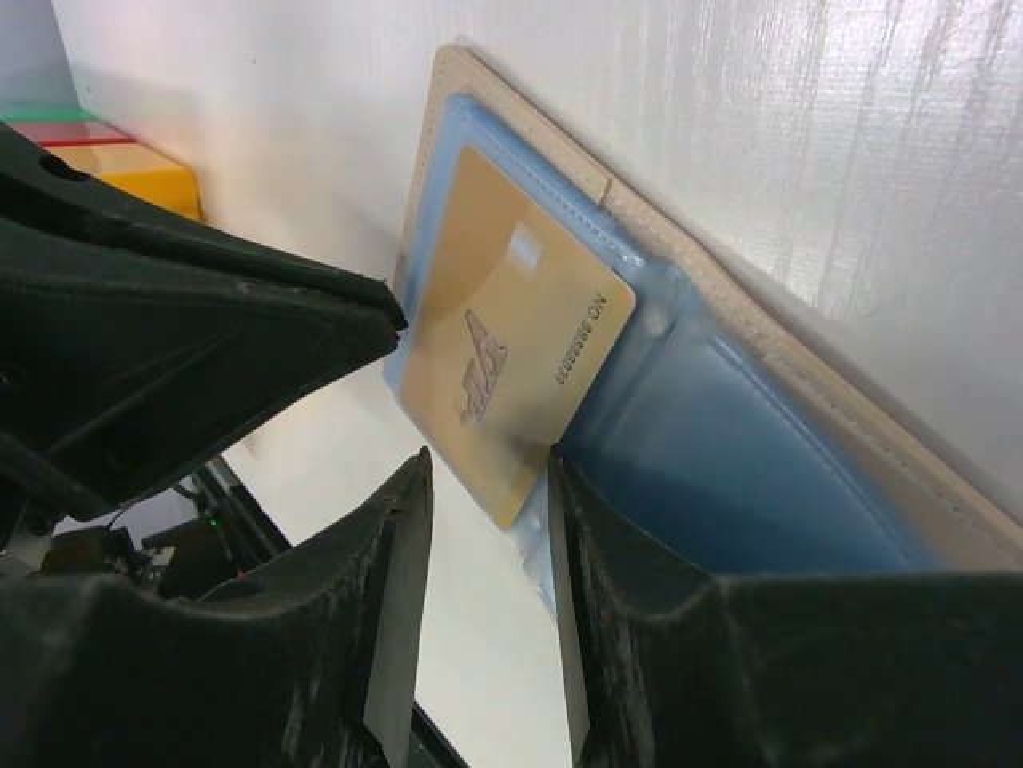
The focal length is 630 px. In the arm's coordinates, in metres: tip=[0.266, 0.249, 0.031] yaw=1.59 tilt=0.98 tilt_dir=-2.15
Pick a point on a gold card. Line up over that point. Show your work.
Gold card: at (523, 311)
Going straight down, the gripper lands at: (518, 459)
Gap right in the picture: about 0.004 m
Gap up in the picture: about 0.038 m
Picture right, in the arm's axes = (cos(yaw), sin(yaw)) = (cos(1.59), sin(1.59)) = (-0.019, 1.000)
Picture up, in the arm's axes = (-sin(yaw), cos(yaw)) = (-1.000, -0.019)
Move = gap right * picture right + gap up * picture up = 0.004 * (-0.019, 1.000) + 0.038 * (-1.000, -0.019) = (-0.038, 0.003) m
Target = tip + move = (0.266, 0.249) + (-0.038, 0.003) = (0.228, 0.252) m
Length of the move = sqrt((-0.038)^2 + 0.003^2) = 0.038 m
Lined up before the move (within 0.02 m)? 0.038 >= 0.02, so no
